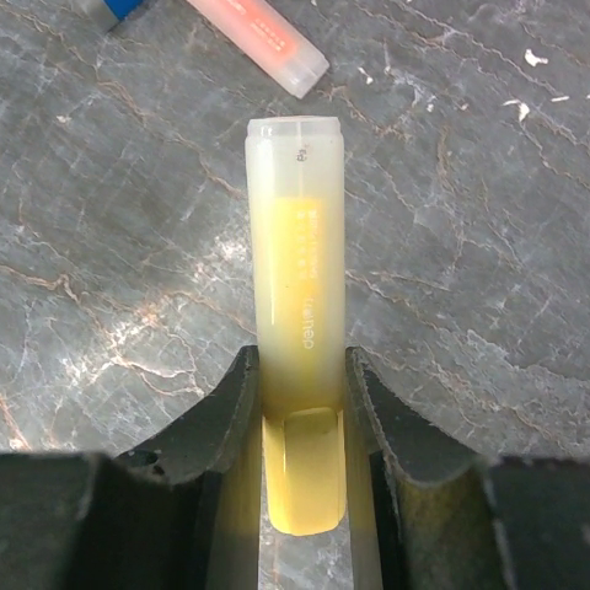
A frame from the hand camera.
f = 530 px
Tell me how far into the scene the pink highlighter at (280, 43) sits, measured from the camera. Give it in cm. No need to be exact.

about 24cm

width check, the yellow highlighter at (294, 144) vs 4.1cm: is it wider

no

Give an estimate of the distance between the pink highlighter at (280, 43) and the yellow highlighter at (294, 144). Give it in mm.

about 143mm

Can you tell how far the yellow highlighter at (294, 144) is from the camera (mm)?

about 118mm

